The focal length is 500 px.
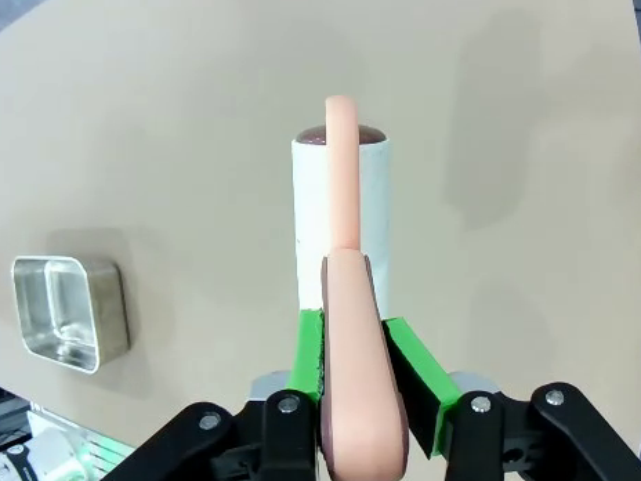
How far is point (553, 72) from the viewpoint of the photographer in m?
0.32

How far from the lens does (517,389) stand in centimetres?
35.5

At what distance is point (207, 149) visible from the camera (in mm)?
463

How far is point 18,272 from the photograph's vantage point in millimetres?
574

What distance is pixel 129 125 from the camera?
0.51 m

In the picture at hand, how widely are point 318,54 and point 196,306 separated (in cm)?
26.6

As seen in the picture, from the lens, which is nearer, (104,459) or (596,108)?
(596,108)

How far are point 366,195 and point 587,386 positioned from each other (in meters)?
0.26

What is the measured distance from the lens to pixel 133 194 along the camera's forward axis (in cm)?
51.7

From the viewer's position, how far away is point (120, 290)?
0.54 meters

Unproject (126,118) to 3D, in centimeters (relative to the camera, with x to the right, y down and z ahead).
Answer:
(-21.6, -13.1, 51.4)

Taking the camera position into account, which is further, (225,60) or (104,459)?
(104,459)

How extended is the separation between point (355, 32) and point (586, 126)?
19.6cm

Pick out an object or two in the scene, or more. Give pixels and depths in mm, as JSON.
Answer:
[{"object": "table", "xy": [176, 83], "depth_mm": 476}, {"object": "pan", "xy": [69, 311], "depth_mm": 601}, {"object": "white roller", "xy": [312, 213], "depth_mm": 204}]

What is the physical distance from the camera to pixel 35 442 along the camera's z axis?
0.86 metres

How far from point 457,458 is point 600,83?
312mm

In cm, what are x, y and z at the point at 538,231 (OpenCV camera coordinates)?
(15.5, -0.5, 33.6)

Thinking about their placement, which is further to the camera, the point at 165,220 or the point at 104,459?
the point at 104,459
